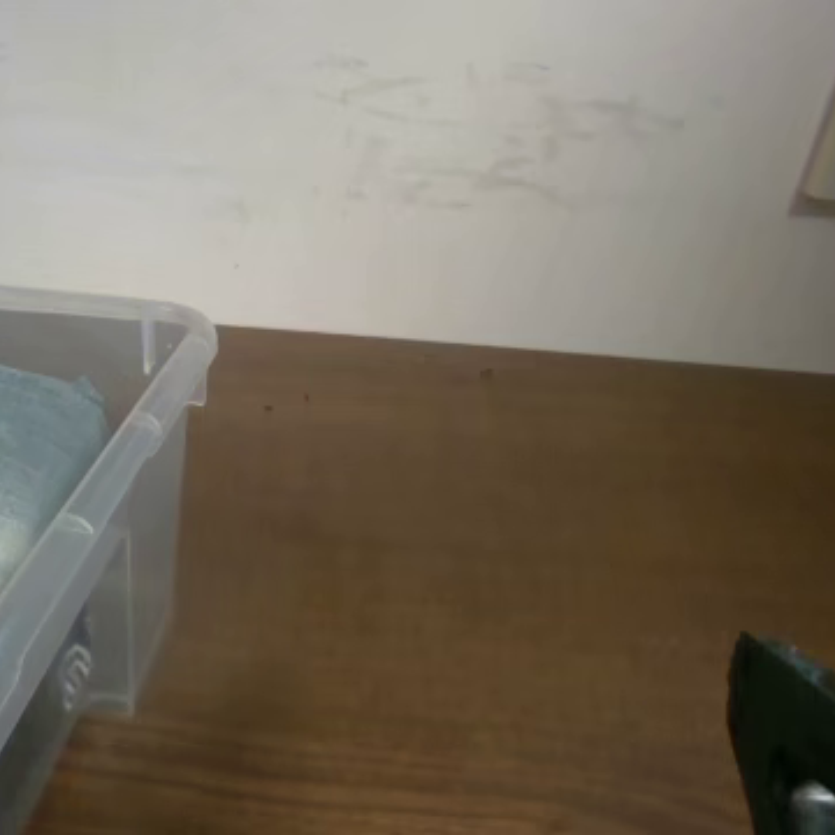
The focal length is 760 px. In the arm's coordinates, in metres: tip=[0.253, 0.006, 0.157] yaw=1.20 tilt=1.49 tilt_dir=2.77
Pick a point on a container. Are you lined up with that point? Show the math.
Container: pixel (47, 328)
Where the gripper would land, going straight down: below the image
Gap right in the image: about -0.105 m
Gap up in the image: about 0.220 m
Image right, in the arm's axes = (cos(yaw), sin(yaw)) = (cos(1.20), sin(1.20)) = (0.362, 0.932)
Image up, in the arm's axes = (-sin(yaw), cos(yaw)) = (-0.932, 0.362)
Move = gap right * image right + gap up * image up = -0.105 * (0.362, 0.932) + 0.220 * (-0.932, 0.362) = (-0.243, -0.018) m
Target = tip + move = (0.253, 0.006) + (-0.243, -0.018) = (0.010, -0.012) m
Distance to move = sqrt((-0.243)^2 + (-0.018)^2) = 0.244 m
Lined up (within 0.02 m)? 0.244 >= 0.02, so no
